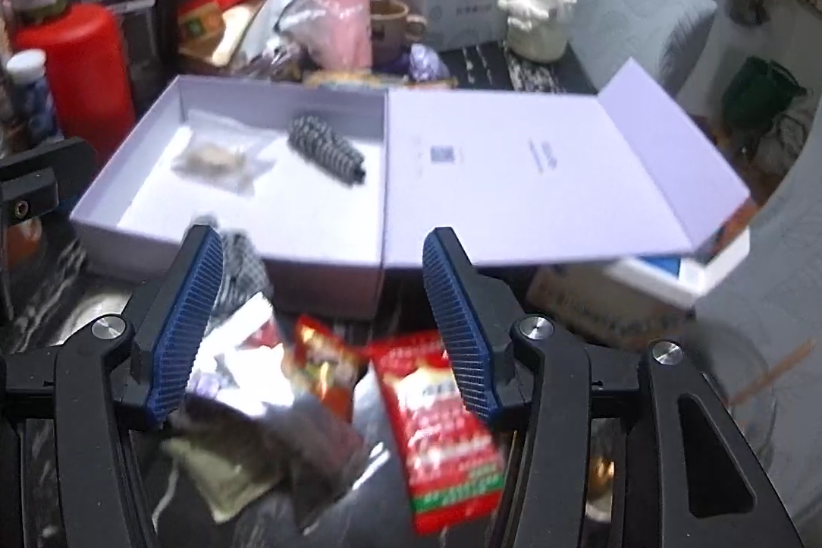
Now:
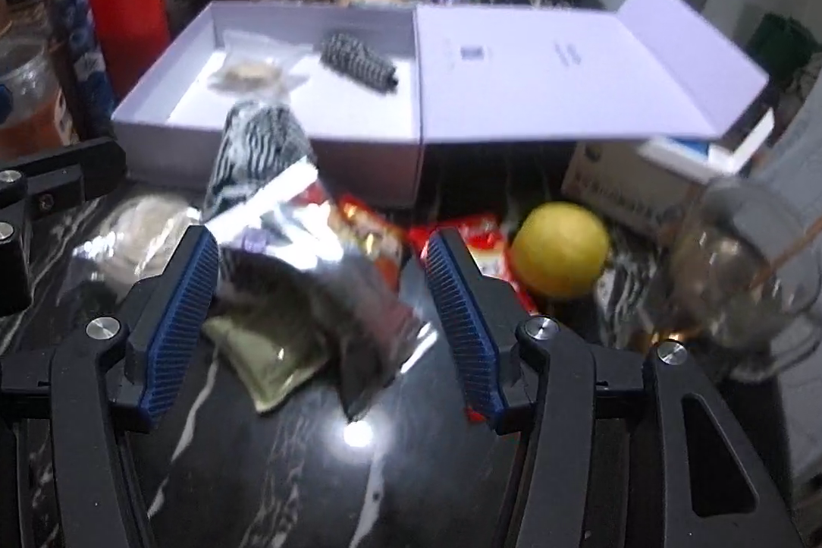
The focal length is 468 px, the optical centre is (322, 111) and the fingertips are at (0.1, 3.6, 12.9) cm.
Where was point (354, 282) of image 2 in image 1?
[303, 427]
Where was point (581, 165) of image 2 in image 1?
[547, 278]
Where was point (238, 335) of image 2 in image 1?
[195, 456]
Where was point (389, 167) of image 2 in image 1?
[348, 286]
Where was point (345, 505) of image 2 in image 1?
out of view
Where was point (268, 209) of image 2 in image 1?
[221, 351]
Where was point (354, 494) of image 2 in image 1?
out of view
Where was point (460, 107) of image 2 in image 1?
[426, 221]
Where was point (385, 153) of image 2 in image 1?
[344, 274]
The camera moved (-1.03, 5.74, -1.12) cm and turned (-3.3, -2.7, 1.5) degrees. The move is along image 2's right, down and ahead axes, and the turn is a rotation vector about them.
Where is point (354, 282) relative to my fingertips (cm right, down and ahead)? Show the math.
In image 1: (303, 427)
Lens distortion: too large to triangulate
Depth by eye: about 19.9 cm
Right of the camera: about 1.4 cm
Down from the camera: about 7.6 cm
Offset = (right, down, depth) - fingertips = (1.4, 7.6, 19.9) - (0.1, 3.6, 12.9) = (1.3, 4.0, 7.0) cm
Between the fingers? no
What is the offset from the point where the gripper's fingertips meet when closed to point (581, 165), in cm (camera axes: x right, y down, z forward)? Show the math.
In image 1: (547, 278)
Lens distortion: too large to triangulate
Depth by eye: about 29.9 cm
Right of the camera: about 18.7 cm
Down from the camera: about 3.9 cm
Offset = (right, down, depth) - fingertips = (18.7, 3.9, 29.9) - (0.1, 3.6, 12.9) = (18.6, 0.3, 17.0) cm
Between the fingers? no
